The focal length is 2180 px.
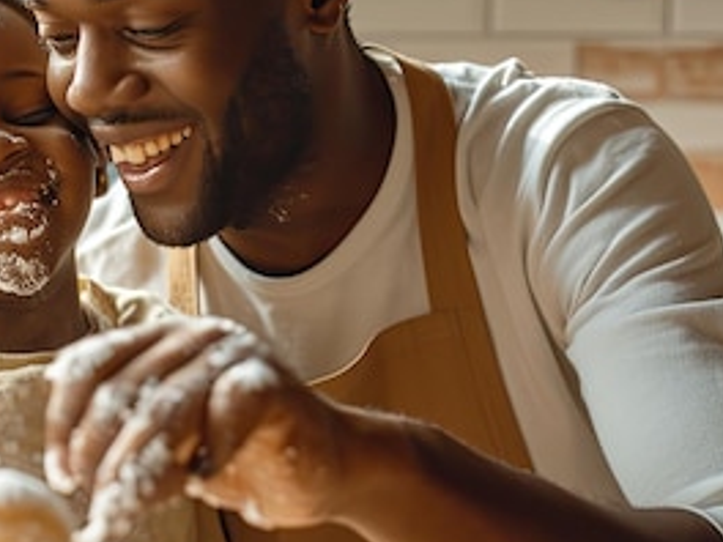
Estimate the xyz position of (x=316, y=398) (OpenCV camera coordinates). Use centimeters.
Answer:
(-2, 5, 93)

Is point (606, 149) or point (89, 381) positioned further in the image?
point (606, 149)

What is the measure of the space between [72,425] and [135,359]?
4 centimetres

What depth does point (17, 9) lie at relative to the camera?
4.86ft

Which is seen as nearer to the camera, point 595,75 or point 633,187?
point 633,187

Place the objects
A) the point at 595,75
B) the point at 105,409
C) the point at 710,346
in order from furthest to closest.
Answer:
the point at 595,75
the point at 710,346
the point at 105,409

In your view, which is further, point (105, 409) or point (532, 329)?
point (532, 329)

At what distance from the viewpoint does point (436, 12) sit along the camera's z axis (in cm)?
291

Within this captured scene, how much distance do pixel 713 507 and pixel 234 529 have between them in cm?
35

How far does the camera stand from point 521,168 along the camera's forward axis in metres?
1.51

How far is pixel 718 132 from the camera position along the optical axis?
9.26 feet

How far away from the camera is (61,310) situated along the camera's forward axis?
56.7 inches

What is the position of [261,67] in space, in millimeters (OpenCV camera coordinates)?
(-67, -137, 1460)

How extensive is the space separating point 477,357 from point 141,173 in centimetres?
29

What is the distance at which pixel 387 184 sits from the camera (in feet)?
5.13

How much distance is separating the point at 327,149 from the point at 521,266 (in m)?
0.17

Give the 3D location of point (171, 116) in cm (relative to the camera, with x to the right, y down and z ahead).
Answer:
(-12, -10, 138)

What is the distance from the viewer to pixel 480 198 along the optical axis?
1.54 meters

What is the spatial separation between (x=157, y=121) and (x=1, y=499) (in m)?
0.65

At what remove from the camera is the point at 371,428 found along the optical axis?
3.27 ft

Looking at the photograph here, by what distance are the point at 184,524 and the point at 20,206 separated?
226 millimetres

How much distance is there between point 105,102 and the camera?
1330mm

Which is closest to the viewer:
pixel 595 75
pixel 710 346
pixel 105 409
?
pixel 105 409
